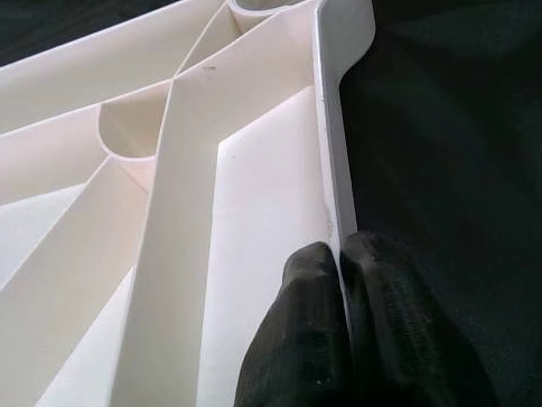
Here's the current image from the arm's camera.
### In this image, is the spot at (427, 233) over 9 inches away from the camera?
No.

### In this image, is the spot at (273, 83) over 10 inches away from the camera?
No.

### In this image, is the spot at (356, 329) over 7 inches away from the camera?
No.

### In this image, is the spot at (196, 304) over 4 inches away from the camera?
Yes.

